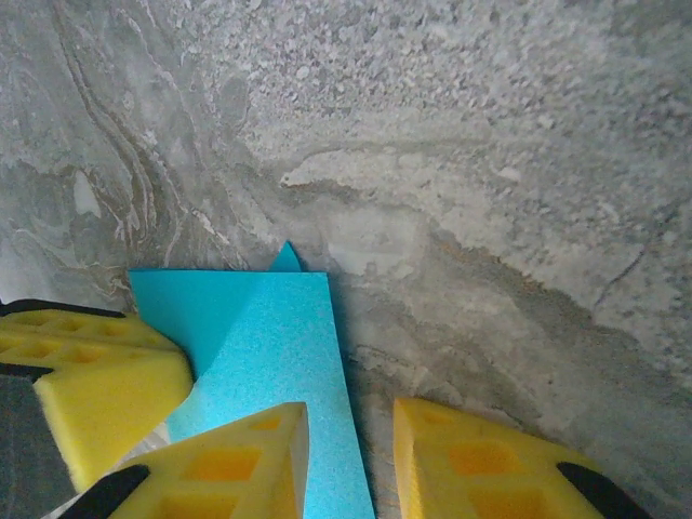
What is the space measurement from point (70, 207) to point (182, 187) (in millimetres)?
83

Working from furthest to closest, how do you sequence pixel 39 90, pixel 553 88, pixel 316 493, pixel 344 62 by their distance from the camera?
1. pixel 39 90
2. pixel 316 493
3. pixel 344 62
4. pixel 553 88

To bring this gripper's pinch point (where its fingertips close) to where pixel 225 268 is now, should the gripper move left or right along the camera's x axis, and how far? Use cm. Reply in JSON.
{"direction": "left", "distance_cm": 3.6}

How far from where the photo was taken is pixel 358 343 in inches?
3.80

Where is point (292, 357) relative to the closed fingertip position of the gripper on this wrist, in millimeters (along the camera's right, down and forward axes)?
(-15, -11, 14)

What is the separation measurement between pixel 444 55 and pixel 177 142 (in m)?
0.08

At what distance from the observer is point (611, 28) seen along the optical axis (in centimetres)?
5.7

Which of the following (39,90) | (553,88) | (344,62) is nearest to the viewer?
(553,88)

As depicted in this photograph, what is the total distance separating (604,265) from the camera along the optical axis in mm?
63

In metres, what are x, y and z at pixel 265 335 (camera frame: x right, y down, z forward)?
(-0.022, 0.020, 0.112)

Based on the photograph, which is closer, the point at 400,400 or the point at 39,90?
the point at 400,400

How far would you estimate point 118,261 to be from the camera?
15.9 centimetres

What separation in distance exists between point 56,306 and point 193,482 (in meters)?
0.12

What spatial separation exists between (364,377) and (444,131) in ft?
0.19

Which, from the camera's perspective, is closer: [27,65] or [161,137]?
[161,137]

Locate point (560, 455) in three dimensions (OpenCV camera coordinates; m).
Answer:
(0.033, 0.031, 0.065)

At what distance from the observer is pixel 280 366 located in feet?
0.36

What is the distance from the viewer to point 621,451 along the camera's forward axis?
0.223ft

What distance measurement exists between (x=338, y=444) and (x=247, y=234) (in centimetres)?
5.9

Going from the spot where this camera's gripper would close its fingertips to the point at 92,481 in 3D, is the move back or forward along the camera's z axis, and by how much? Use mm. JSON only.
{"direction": "forward", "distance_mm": 22}

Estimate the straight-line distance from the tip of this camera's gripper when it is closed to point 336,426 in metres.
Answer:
0.01

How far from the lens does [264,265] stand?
0.360 feet

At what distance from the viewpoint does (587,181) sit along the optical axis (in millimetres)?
62

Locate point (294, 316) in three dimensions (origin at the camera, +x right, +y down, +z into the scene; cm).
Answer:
(-1.3, 1.4, 10.3)

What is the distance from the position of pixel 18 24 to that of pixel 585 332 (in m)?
0.22

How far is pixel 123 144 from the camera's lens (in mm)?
138

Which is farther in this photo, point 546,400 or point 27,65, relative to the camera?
point 27,65
